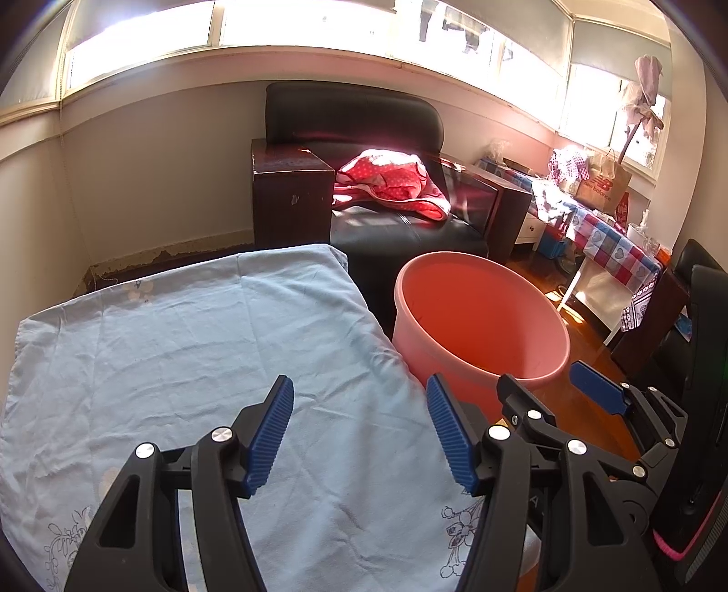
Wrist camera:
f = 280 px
Report the depth value at the spot at pixel (x=283, y=113). Measure in centimeters. Digits only. Answer: 83.3
Tell me the distance from the camera to the spot at pixel (x=455, y=148). Measure in centimeters. Digits only. Answer: 143.5
Is the camera more than 15 cm away from the spot at pixel (x=226, y=336)? Answer: yes
Between the spot at pixel (x=305, y=158) and the spot at pixel (x=442, y=415), which is nearer the lens? Answer: spot at pixel (x=442, y=415)
If I'm looking through this camera, how far away is the spot at pixel (x=308, y=94)? Measure in centimeters. Digits only. Answer: 83.4
How far is the spot at pixel (x=257, y=532) from where the picture was taken? Measure in centimeters. Digits only. Answer: 13.5
